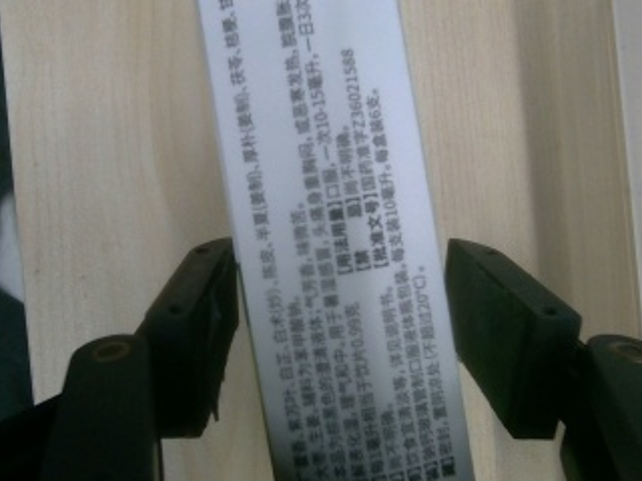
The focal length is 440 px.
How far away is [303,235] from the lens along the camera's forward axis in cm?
8.6

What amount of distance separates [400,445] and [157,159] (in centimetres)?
11.6

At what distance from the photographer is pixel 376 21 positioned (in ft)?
0.281

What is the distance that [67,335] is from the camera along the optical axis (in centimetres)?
14.6

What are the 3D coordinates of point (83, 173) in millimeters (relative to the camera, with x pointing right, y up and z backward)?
(-81, 23, -145)

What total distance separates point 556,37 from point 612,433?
0.480 ft

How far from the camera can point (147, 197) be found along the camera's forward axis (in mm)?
147

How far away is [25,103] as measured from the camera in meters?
0.142

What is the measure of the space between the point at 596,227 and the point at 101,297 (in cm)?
17.8

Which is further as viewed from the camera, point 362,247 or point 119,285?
point 119,285

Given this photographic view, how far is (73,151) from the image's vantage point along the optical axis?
0.144 m

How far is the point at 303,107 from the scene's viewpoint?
85 millimetres

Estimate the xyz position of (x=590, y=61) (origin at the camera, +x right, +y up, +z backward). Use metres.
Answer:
(0.096, 0.064, -0.158)

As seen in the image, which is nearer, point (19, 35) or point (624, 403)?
point (624, 403)

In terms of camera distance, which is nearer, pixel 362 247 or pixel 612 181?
pixel 362 247

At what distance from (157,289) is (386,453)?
96 millimetres

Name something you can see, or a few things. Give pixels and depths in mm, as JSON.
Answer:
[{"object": "white carton", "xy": [317, 201], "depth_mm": 86}]

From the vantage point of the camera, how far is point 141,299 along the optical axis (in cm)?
14.8
